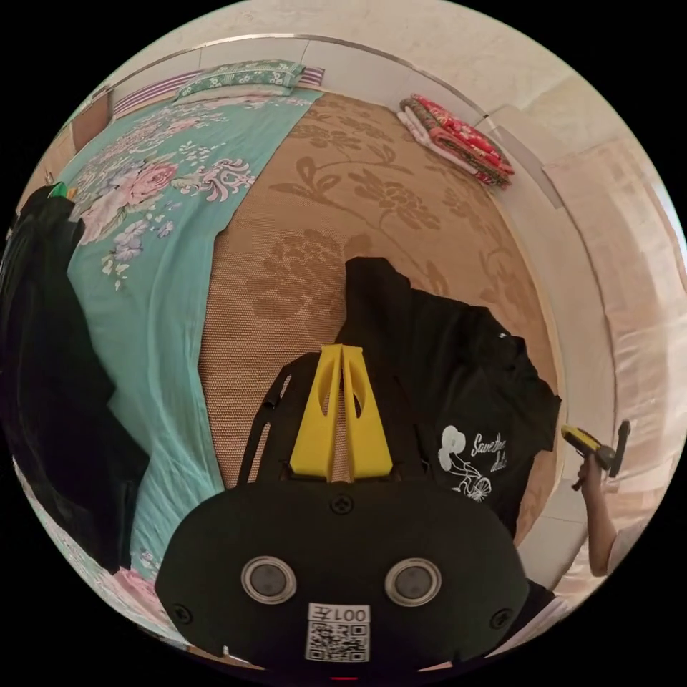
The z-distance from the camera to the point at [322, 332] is 21.3 centimetres.
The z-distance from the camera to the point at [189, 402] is 14.6 centimetres.
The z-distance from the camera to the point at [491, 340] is 28.6 centimetres.
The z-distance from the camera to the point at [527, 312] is 42.0 centimetres.
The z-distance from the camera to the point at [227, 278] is 18.7 centimetres.
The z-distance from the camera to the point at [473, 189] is 50.0 centimetres.
